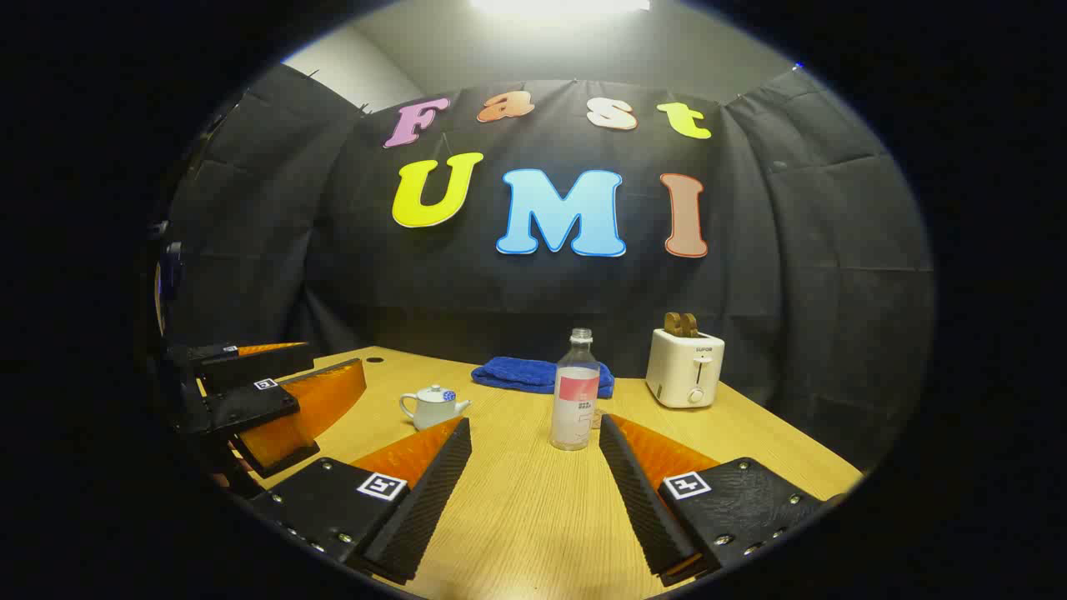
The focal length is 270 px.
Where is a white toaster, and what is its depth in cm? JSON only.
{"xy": [683, 357], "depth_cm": 43.0}
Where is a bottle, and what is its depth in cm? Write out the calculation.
Location: (576, 367)
Opposite edges: (555, 387), (597, 391)
Size in the image = √((597 - 555)² + (391 - 387)²) = 42 px
True size ≈ 5.2 cm
Distance = focal length × true size / size in the image = 270 × 5.2 / 42 = 33.4 cm
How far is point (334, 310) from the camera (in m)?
0.68
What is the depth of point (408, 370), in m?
0.62
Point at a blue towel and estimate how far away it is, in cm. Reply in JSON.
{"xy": [513, 373], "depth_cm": 58.0}
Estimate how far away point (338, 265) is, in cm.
69.1
